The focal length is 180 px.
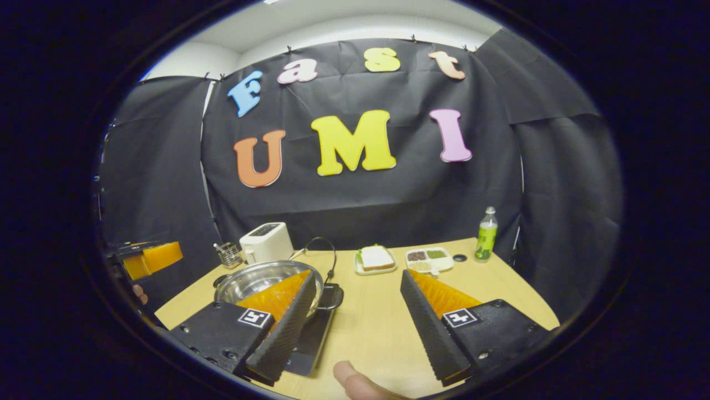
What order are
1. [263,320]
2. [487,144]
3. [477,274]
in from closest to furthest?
1. [263,320]
2. [477,274]
3. [487,144]

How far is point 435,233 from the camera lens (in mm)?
815

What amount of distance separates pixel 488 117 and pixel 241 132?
1.350 m

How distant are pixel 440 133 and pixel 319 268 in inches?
33.80

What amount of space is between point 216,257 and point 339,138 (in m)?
0.998

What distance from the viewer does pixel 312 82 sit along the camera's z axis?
0.729 m

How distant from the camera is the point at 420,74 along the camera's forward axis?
2.215ft

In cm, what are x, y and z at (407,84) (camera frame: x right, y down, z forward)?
(26.9, -71.8, 70.7)

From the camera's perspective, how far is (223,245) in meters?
0.611

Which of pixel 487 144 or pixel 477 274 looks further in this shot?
pixel 487 144

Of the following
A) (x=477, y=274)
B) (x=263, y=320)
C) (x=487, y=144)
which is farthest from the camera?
(x=487, y=144)

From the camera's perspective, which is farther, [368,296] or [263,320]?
[368,296]

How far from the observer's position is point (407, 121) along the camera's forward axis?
2.428ft

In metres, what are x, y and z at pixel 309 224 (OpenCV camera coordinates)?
(-0.228, 0.108, 0.833)

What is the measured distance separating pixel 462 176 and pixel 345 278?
730mm

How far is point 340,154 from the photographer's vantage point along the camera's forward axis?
795mm

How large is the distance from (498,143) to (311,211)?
1.061 metres

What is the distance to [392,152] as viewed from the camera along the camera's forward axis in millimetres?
776

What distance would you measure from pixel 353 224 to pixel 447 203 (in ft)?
1.550

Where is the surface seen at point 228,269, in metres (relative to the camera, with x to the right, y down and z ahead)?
(-0.537, 0.312, 0.559)

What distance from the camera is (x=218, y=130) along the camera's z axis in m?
0.705

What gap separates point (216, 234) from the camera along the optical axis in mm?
768

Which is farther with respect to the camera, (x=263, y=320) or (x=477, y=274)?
(x=477, y=274)
